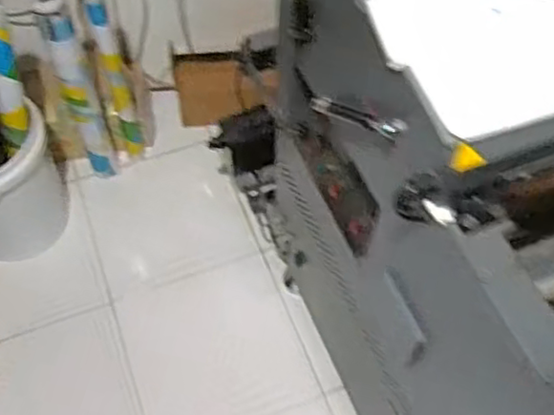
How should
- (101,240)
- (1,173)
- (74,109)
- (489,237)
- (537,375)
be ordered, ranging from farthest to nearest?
1. (101,240)
2. (74,109)
3. (1,173)
4. (489,237)
5. (537,375)

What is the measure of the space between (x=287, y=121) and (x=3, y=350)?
2.959ft

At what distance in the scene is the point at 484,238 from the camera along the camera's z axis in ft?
2.25

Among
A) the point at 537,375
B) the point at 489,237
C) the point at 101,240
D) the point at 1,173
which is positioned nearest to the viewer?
the point at 537,375

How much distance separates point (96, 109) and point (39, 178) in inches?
9.66

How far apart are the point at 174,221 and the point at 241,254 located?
0.22 metres

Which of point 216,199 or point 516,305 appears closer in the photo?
point 516,305

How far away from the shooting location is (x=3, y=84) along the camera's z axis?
1410mm

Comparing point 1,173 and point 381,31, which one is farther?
point 1,173

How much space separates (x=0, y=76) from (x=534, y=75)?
1.15m

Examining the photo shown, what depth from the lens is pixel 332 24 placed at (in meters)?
0.83

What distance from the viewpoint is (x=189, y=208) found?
1846 mm

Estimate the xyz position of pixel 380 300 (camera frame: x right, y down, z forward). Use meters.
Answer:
(0.159, 0.143, 0.998)

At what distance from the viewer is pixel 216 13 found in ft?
5.95

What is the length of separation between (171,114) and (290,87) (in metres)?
0.88

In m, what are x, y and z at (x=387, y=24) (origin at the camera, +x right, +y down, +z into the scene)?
(0.117, -0.195, 0.689)

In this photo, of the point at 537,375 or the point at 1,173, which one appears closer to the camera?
the point at 537,375

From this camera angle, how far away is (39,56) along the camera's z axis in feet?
5.49

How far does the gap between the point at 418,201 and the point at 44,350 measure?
1.15 metres

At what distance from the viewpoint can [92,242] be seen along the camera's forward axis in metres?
1.82

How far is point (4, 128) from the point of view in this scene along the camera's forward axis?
1.50 metres

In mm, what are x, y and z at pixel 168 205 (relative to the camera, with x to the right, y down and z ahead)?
(-312, -5, 1849)

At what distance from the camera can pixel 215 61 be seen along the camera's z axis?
1790 millimetres
